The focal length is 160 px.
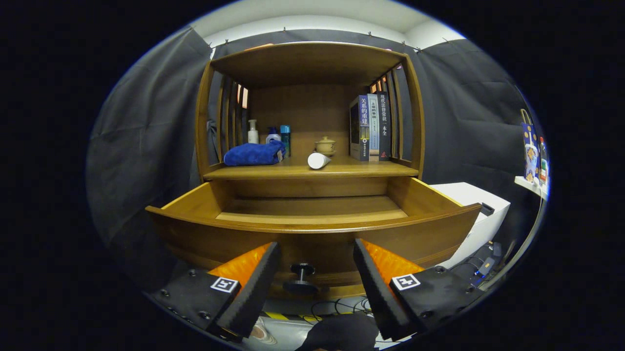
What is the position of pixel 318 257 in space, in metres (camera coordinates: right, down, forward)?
(0.001, 0.091, 0.151)

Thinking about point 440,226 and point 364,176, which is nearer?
point 440,226

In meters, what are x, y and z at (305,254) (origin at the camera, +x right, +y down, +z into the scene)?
(-0.012, 0.086, 0.149)

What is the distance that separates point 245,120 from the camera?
22.98 inches

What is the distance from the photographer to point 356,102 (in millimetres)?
479

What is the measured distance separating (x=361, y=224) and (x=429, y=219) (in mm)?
85

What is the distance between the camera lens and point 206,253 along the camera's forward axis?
15.7 centimetres

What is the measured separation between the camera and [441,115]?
946 mm

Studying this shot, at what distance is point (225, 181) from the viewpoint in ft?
1.375

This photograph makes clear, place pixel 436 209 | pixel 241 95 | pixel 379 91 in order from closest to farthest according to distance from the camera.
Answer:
pixel 436 209 → pixel 379 91 → pixel 241 95

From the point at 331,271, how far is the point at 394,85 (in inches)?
23.08

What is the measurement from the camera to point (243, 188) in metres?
0.472

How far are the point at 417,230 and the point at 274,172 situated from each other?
0.303 m

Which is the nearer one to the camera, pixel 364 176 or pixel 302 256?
pixel 302 256

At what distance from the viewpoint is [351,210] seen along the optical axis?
0.407 meters

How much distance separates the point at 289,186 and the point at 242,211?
16.2 cm

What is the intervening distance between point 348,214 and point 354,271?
23.1 centimetres

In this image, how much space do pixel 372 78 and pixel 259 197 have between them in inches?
27.13

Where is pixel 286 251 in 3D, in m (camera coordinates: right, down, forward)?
(-0.031, 0.083, 0.148)

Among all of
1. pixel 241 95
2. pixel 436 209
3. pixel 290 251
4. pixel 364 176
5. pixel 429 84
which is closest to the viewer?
pixel 290 251

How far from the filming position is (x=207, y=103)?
29.5cm

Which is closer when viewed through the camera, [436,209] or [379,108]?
[436,209]

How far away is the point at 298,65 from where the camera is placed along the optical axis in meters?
0.398
